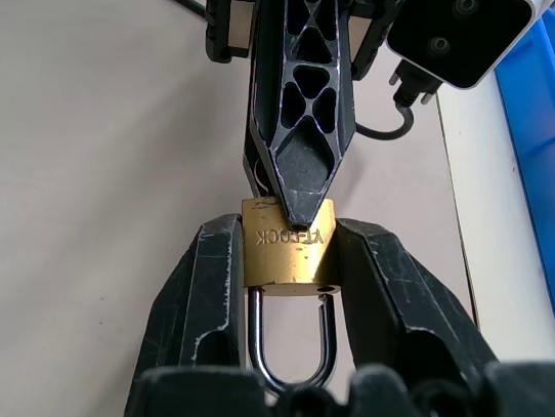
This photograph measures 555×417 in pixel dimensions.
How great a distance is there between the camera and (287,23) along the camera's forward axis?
12.0 cm

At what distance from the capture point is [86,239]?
0.552 ft

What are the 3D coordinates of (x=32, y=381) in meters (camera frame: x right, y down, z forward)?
(-0.087, 0.062, 0.140)

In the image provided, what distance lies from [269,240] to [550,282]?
1.185ft

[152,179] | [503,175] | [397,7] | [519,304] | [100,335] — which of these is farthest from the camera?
[503,175]

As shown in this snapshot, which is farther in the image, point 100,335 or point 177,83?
point 177,83

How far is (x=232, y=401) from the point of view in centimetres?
5.3

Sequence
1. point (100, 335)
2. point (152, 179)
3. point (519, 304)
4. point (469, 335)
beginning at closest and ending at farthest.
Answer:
point (469, 335)
point (100, 335)
point (152, 179)
point (519, 304)

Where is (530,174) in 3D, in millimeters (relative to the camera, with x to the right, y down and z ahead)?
(246, -33, 403)

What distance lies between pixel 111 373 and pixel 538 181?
40.3 centimetres

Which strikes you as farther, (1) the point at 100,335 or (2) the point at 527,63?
(2) the point at 527,63

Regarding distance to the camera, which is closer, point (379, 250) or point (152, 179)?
point (379, 250)

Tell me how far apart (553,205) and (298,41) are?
1.175ft

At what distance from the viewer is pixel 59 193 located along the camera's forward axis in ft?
0.554

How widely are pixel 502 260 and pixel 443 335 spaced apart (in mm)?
320

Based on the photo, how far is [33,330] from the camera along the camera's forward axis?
5.74 inches

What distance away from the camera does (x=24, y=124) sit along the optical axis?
17.0 centimetres

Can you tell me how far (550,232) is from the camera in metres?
0.375

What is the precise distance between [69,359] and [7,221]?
2.29 inches

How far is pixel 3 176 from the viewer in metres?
0.158

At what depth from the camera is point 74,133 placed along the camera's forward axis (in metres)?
0.182

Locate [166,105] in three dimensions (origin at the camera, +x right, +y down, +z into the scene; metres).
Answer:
(-0.059, -0.056, 0.217)
